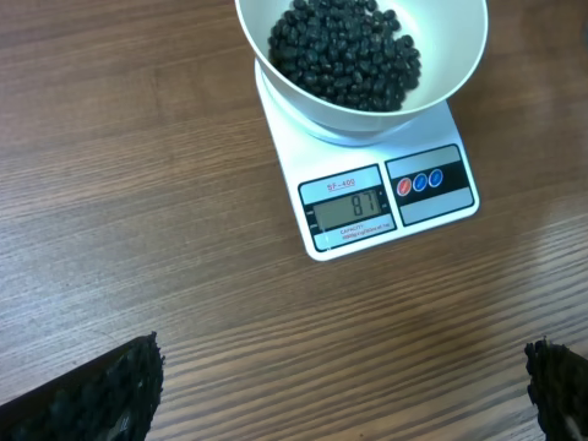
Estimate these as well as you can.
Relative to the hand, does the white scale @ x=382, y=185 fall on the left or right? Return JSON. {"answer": "right"}
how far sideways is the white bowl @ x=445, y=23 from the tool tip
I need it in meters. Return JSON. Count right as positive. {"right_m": 0.069}
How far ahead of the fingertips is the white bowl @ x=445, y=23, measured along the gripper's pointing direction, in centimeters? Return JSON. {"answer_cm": 26.9}
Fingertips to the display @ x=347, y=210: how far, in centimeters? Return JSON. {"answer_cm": 22.0}
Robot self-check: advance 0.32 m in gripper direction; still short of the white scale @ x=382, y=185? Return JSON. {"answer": false}
